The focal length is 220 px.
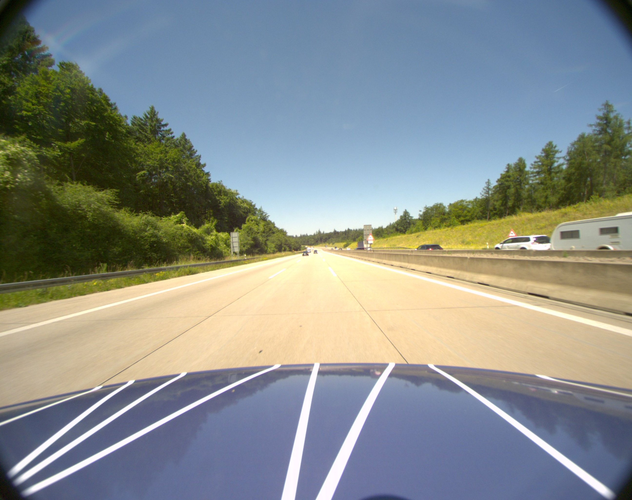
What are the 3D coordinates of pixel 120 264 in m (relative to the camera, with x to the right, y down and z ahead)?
(-13.78, 0.82, 15.54)

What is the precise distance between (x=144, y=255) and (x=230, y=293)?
47.6 feet

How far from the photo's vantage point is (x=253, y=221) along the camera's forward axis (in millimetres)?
55806

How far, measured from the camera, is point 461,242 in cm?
4531

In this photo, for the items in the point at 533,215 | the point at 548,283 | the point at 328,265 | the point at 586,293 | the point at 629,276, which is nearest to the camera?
the point at 629,276

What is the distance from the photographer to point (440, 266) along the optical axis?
11116mm

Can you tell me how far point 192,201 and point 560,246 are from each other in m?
63.9

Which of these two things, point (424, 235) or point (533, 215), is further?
point (424, 235)

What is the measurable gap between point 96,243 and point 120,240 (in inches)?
85.3

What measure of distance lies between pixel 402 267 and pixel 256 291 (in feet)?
35.7

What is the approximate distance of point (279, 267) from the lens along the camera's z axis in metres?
22.2

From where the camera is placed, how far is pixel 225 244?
36391 millimetres

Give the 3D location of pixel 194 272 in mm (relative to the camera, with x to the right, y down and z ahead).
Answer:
(-9660, 1552, 17476)

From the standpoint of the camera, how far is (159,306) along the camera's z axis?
7.31 meters

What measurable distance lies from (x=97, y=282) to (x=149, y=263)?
969 centimetres

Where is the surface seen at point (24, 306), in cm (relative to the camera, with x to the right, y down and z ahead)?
(-986, 182, 747)

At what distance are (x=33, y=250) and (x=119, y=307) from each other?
8371 mm

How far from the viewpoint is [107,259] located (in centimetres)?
1478

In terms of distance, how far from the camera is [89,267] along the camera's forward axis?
13741 mm

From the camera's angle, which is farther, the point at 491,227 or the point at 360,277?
the point at 491,227

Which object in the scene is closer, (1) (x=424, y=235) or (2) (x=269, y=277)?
(2) (x=269, y=277)

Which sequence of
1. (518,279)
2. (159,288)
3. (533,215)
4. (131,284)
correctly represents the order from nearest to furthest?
(518,279) → (159,288) → (131,284) → (533,215)

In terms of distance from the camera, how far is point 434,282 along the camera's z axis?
10.1 m
